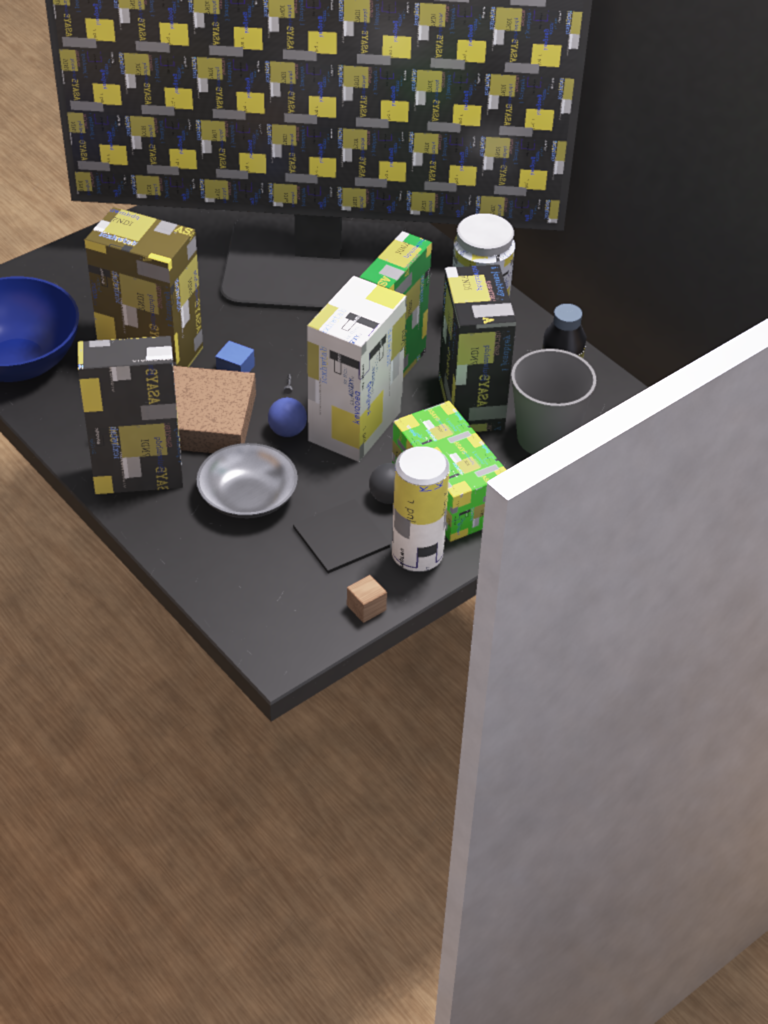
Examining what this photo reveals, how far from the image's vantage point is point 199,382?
1.89m

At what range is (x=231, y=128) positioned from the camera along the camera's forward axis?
6.376 feet

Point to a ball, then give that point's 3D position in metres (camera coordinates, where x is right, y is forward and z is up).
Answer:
(287,417), at (-0.104, 1.847, 0.102)

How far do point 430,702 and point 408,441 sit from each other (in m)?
0.71

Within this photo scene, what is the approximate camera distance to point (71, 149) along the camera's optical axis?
197.9 centimetres

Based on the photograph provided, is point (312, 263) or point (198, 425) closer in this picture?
point (198, 425)

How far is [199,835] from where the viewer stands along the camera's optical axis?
7.372 feet

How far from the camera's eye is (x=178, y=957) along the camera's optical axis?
2124 mm

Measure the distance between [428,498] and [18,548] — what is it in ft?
3.62

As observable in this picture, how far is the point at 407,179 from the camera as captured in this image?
6.489 feet

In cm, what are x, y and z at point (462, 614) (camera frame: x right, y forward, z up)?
(11.6, 252.0, -15.1)

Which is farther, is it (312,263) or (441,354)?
(312,263)

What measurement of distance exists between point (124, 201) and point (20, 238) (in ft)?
3.77

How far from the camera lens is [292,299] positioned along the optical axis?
202.5cm

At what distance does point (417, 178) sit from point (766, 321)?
83.1cm

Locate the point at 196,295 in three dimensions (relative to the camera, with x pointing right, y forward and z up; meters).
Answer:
(-0.210, 1.911, 0.242)

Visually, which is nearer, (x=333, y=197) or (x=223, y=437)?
(x=223, y=437)

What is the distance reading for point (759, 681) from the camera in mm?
1600

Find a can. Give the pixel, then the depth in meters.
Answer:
(420, 508), 1.673 meters
